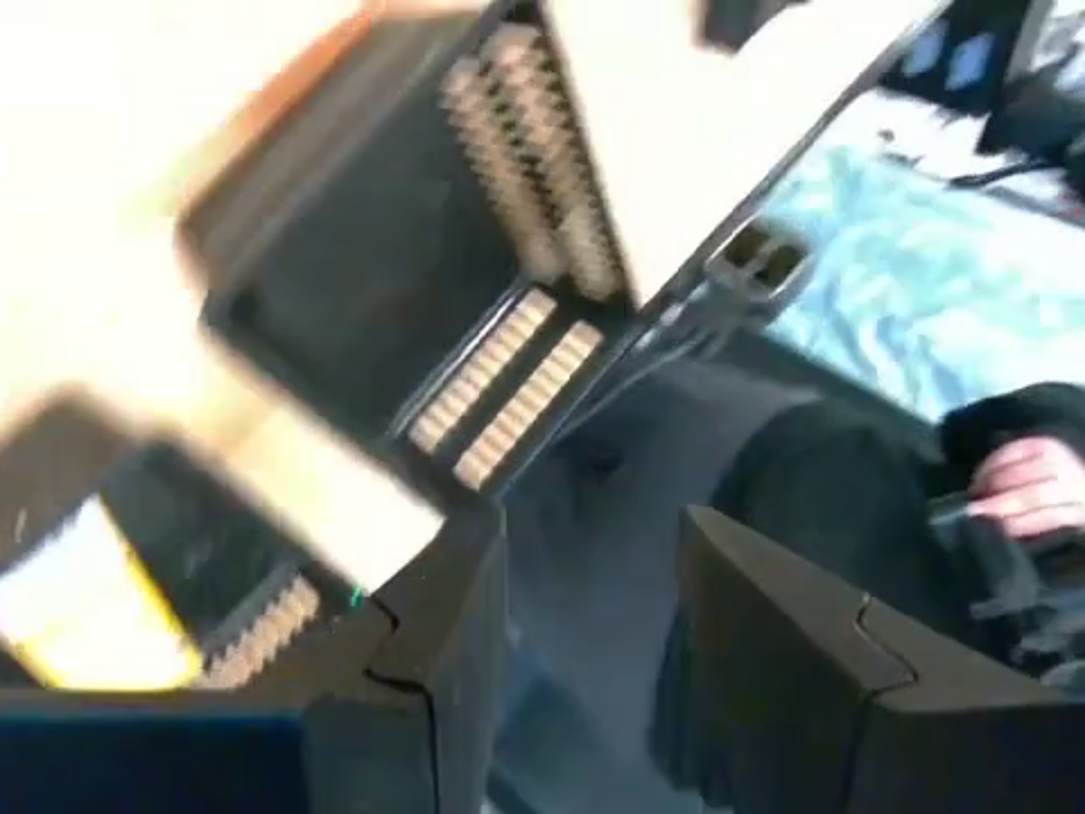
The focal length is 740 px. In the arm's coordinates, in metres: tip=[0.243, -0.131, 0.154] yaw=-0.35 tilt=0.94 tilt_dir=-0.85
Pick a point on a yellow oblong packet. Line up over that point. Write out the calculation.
Yellow oblong packet: pixel (82, 629)
Going straight down, the gripper lands at: (219, 309)
Offset right in the image ~ -0.053 m
Offset up in the image ~ -0.111 m
Image right, in the arm's axes = (cos(yaw), sin(yaw)) = (cos(-0.35), sin(-0.35)) = (0.939, -0.343)
Image up, in the arm's axes = (-sin(yaw), cos(yaw)) = (0.343, 0.939)
Move = offset right * image right + offset up * image up = -0.053 * (0.939, -0.343) + (-0.111) * (0.343, 0.939) = (-0.088, -0.086) m
Target = tip + move = (0.243, -0.131) + (-0.088, -0.086) = (0.155, -0.217) m
Distance to move = sqrt((-0.088)**2 + (-0.086)**2) = 0.123 m
Lined up before the move (within 0.02 m)? 0.123 >= 0.02, so no
